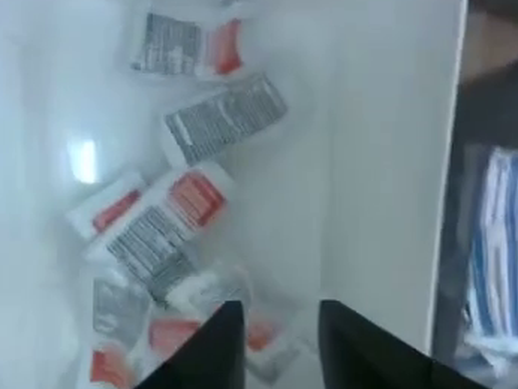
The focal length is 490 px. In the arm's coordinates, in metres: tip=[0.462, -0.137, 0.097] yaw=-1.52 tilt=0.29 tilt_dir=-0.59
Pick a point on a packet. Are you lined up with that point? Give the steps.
Packet: pixel (93, 216)
Going straight down, the gripper lands at: (231, 258)
Offset right in the picture ≈ -0.054 m
Offset up in the picture ≈ 0.018 m
Picture right, in the arm's axes = (cos(yaw), sin(yaw)) = (cos(-1.52), sin(-1.52)) = (0.051, -0.999)
Picture up, in the arm's axes = (-sin(yaw), cos(yaw)) = (0.999, 0.051)
Move = offset right × picture right + offset up × picture up = -0.054 × (0.051, -0.999) + 0.018 × (0.999, 0.051) = (0.015, 0.055) m
New position = tip + move = (0.462, -0.137) + (0.015, 0.055) = (0.477, -0.082) m
Distance to move = √(0.015² + 0.055²) = 0.057 m
Lined up (within 0.02 m)? 0.057 ≥ 0.02, so no
